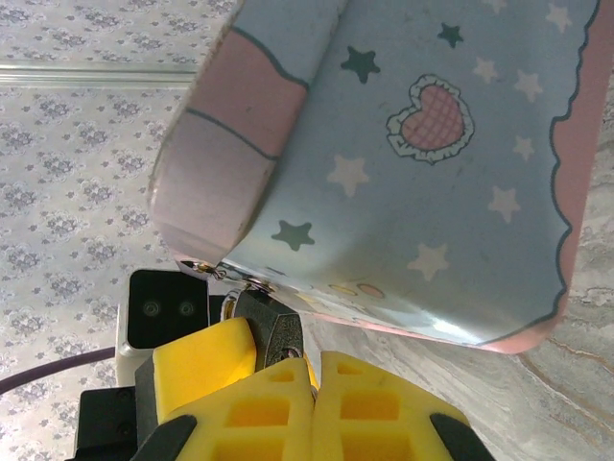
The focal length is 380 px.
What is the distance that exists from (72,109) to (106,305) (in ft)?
1.287

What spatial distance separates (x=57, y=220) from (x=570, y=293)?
80.0 centimetres

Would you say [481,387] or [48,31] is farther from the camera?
[48,31]

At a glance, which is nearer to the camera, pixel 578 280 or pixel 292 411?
pixel 292 411

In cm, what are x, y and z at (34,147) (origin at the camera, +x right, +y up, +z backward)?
(-52.0, 15.8, -70.3)

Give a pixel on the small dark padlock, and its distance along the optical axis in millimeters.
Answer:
[276,336], 110 millimeters

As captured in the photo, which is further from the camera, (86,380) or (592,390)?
(86,380)

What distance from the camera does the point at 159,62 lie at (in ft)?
2.502

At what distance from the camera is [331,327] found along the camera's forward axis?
367mm

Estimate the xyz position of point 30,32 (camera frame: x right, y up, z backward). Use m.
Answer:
(-0.470, 0.336, -0.628)

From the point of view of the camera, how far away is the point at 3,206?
675 millimetres

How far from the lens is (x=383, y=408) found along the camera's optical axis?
0.071 m

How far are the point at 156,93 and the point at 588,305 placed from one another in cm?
84.2

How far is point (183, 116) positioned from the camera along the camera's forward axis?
6.1 centimetres

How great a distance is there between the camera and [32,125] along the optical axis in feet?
2.321

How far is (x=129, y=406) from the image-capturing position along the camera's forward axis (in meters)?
0.157

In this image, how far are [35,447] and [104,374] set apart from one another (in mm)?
147

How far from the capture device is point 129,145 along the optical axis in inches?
29.71
